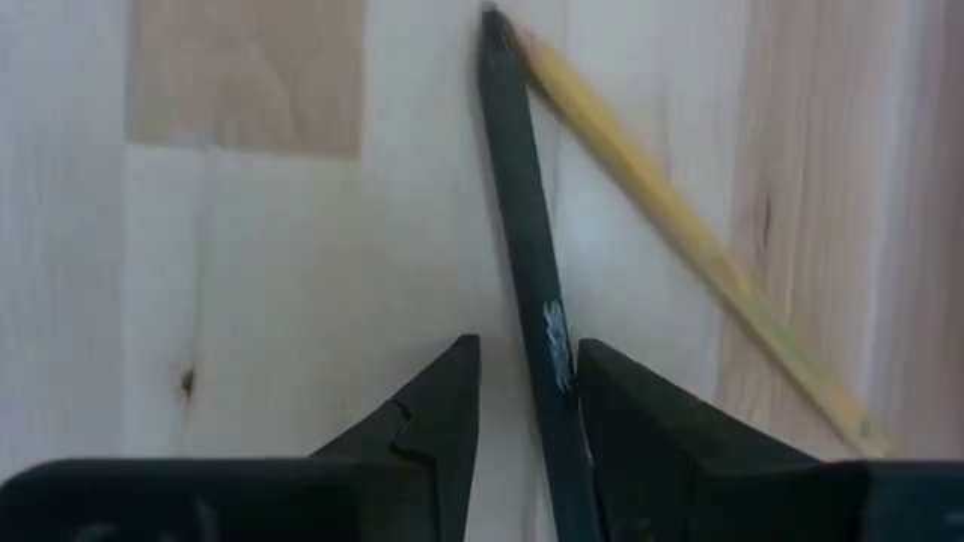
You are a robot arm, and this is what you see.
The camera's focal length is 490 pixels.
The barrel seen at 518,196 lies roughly 1.4 inches from the fingertips.
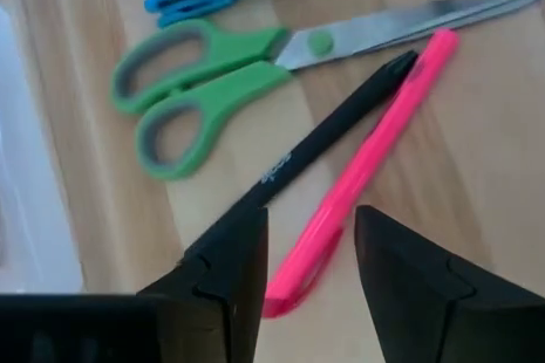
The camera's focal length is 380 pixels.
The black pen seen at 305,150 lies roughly 2.2 inches from the fingertips.
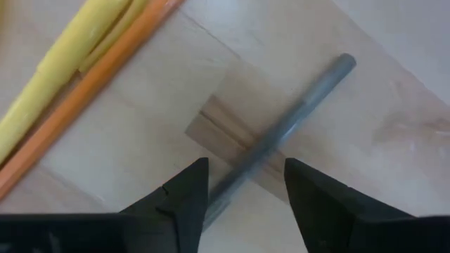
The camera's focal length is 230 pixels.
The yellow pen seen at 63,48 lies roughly 3.7 inches from the fingertips.
